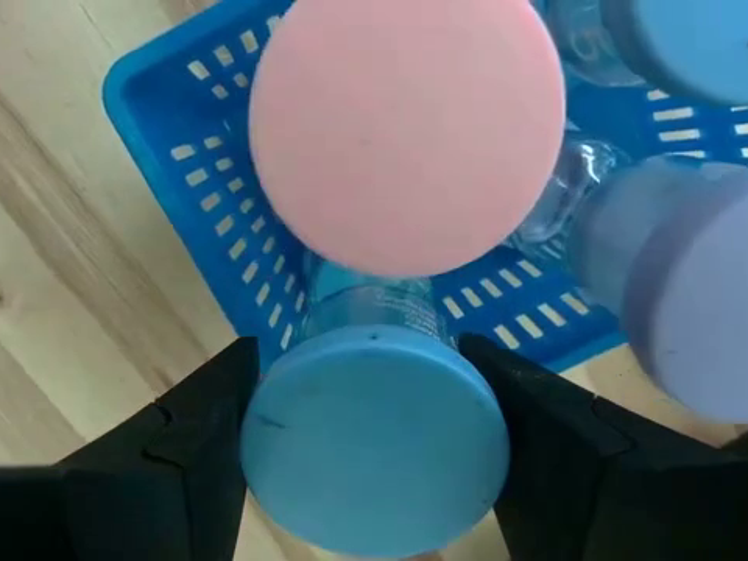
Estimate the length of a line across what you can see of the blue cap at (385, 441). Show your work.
Actual size ≈ 4.1 cm
Opposite edges: (242, 441), (507, 441)
Apparent size = 507 - 242 = 265 px
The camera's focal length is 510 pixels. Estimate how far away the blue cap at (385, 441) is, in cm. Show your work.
Distance = focal length * actual size / apparent size = 510 * 4.1 / 265 = 7.9 cm
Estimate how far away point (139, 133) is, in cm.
10.3
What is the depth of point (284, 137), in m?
0.071
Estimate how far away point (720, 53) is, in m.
0.069
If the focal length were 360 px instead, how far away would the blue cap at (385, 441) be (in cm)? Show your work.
Distance = focal length * actual size / apparent size = 360 * 4.1 / 265 = 5.6 cm
